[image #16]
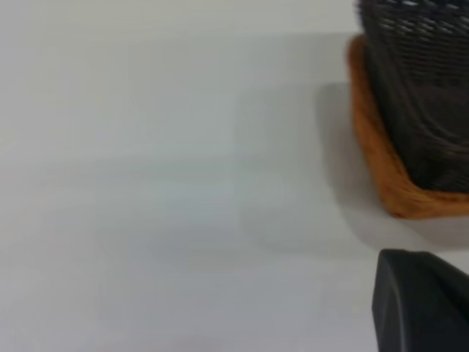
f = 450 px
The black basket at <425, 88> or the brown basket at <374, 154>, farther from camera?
The black basket.
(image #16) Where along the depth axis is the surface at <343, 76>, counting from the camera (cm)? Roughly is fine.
56 cm.
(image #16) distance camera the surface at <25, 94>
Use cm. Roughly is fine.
49 cm.
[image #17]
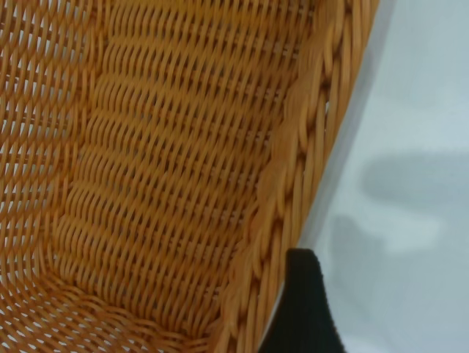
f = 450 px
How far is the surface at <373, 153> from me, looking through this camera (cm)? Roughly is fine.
22 cm.
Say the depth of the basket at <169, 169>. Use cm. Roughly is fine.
26 cm.
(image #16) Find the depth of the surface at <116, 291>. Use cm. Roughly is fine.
39 cm.
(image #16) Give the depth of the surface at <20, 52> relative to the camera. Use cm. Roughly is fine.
52 cm.
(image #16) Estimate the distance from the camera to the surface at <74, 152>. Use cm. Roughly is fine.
46 cm.
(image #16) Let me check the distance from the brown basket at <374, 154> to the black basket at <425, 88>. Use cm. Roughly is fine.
15 cm.
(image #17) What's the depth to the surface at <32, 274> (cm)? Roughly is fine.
28 cm.
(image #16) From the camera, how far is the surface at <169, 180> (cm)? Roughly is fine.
45 cm.
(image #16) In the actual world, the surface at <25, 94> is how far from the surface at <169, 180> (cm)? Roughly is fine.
19 cm.
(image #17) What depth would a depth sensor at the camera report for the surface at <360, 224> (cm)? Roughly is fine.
23 cm.
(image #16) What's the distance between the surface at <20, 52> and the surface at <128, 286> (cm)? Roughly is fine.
31 cm.
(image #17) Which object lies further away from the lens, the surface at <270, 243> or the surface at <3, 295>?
The surface at <3, 295>.
